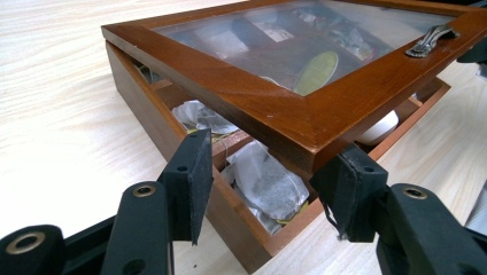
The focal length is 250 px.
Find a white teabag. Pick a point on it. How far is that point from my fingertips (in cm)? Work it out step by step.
Where the fingertips would meet: at (266, 151), depth ≈ 11.2 cm
White teabag: at (272, 188), depth ≈ 15.6 cm
Forward = object depth − fingertip depth = 15.6 − 11.2 = 4.4 cm
Right of the fingertips ≈ 0.8 cm
Down from the fingertips ≈ 2.6 cm
Distance = √(forward² + right² + down²) = √(4.4² + 0.8² + 2.6²) = 5.2 cm
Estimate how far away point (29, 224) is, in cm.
14.9
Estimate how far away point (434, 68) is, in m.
0.117
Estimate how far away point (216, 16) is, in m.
0.241
